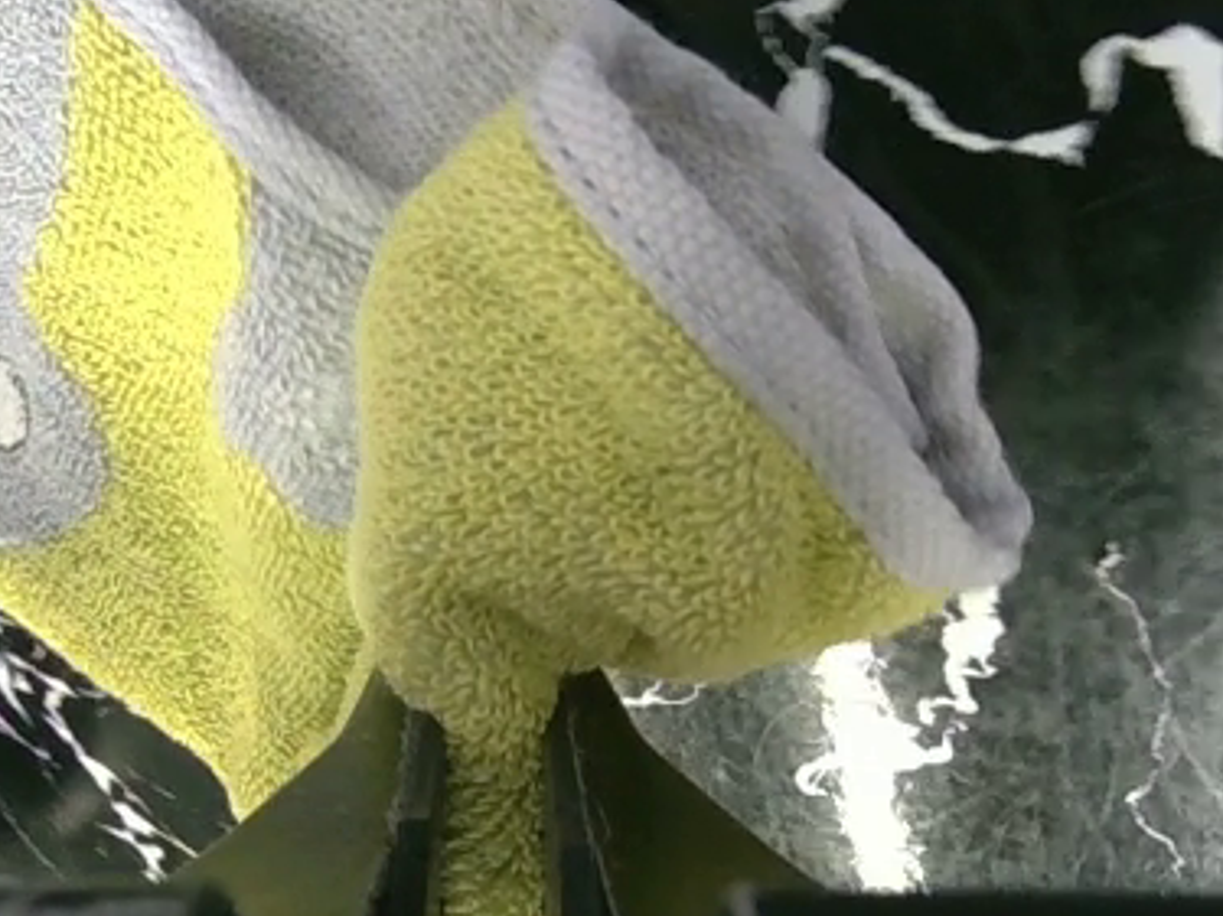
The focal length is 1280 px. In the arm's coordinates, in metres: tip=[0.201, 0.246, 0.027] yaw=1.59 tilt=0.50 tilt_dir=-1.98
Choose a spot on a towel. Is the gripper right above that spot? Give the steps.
Towel: pixel (30, 89)
Where the gripper would land: (561, 569)
Gap right in the image ≈ -0.063 m
Gap up in the image ≈ 0.054 m
Image right, in the arm's axes = (cos(yaw), sin(yaw)) = (cos(1.59), sin(1.59)) = (-0.019, 1.000)
Image up, in the arm's axes = (-sin(yaw), cos(yaw)) = (-1.000, -0.019)
Move = gap right × image right + gap up × image up = -0.063 × (-0.019, 1.000) + 0.054 × (-1.000, -0.019) = (-0.053, -0.064) m
Target = tip + move = (0.201, 0.246) + (-0.053, -0.064) = (0.148, 0.182) m
Length of the move = √((-0.053)² + (-0.064)²) = 0.083 m
Lined up (within 0.02 m)? 0.083 ≥ 0.02, so no
